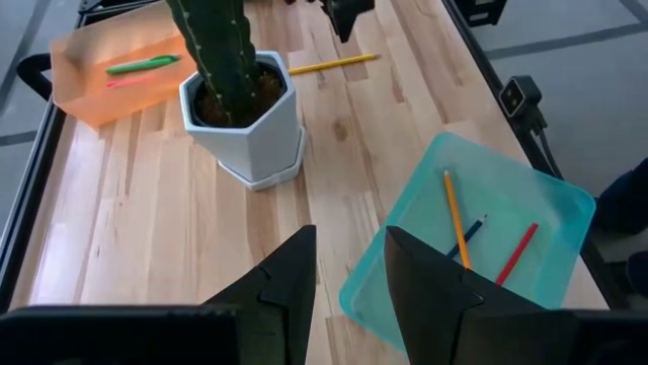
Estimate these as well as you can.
Question: To drag the dark pencil located at (476, 227) toward the middle of the image, which side of it do you hold, right or left?
Answer: Left.

Question: As the wrist camera sees it, which direction, right or left, brings the gripper toward contact with the yellow pencil located at (447, 173)?
Answer: Right.

Question: Do you agree or disagree: the gripper isn't to the right of the yellow pencil located at (447, 173) in the wrist camera image.
Answer: Agree.

